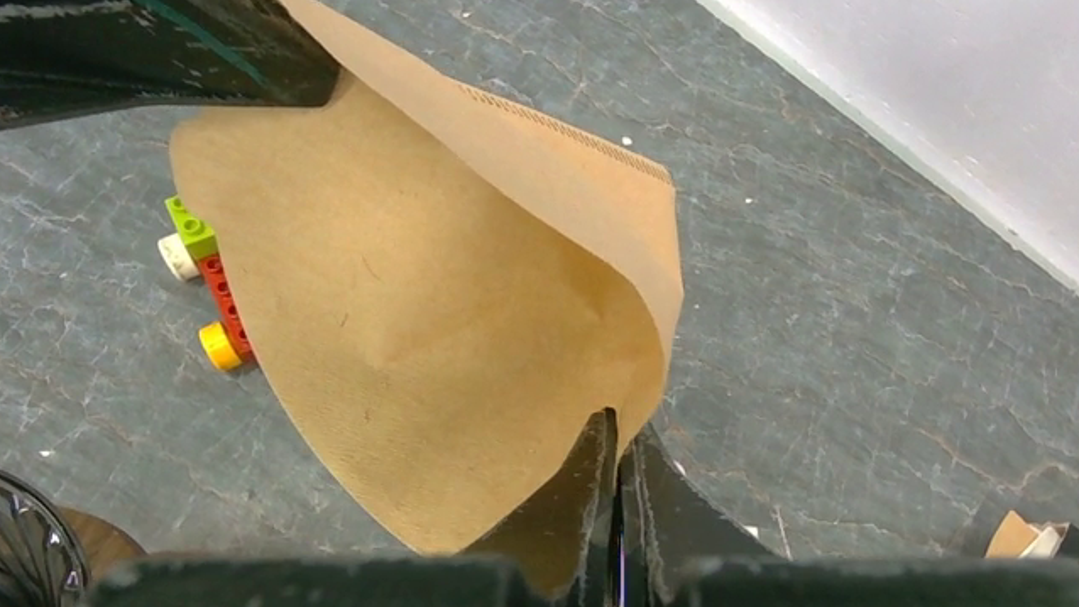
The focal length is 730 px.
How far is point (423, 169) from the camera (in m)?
0.14
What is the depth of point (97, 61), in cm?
10.5
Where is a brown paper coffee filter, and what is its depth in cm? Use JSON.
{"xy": [449, 235], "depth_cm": 15.2}
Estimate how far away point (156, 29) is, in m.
0.10
